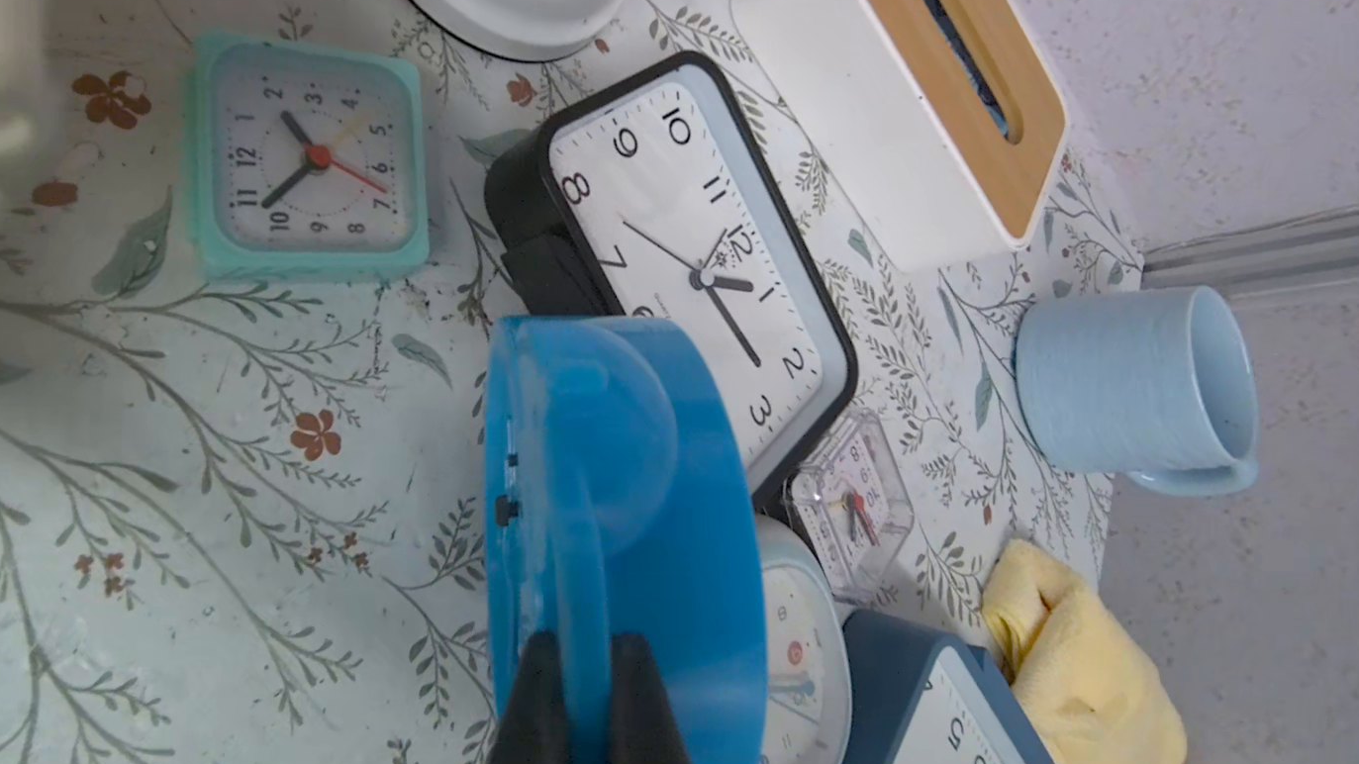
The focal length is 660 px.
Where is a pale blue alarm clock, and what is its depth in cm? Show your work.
Location: (303, 118)
Edges: (308, 46), (308, 279)
Size in the image = 279 - 46 = 233 px
Physical size ≈ 6.1 cm
Distance from the camera = focal length · physical size / size in the image = 660 · 6.1 / 233 = 17.3 cm
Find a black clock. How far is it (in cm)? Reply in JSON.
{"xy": [639, 213], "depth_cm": 24.1}
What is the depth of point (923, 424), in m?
0.36
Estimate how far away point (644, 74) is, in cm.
23.8
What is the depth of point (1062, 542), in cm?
41.4
